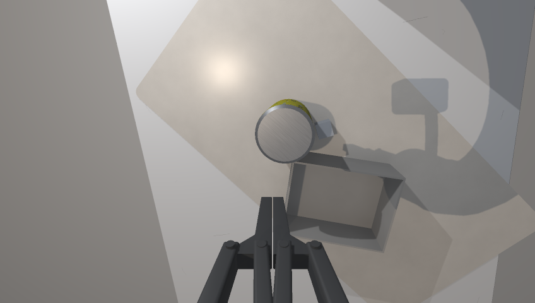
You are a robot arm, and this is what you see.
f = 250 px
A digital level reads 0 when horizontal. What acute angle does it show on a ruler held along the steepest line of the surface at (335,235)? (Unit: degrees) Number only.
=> 90
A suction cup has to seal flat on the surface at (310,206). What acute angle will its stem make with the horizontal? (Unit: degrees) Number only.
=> 90
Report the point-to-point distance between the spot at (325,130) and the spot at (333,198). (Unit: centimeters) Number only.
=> 12
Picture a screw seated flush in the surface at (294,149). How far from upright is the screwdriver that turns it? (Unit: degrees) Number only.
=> 0
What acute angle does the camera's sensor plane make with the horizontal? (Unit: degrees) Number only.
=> 17
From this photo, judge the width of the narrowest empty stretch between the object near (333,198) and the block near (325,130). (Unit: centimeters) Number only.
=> 3
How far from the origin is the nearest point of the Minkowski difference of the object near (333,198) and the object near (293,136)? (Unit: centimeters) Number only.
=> 1
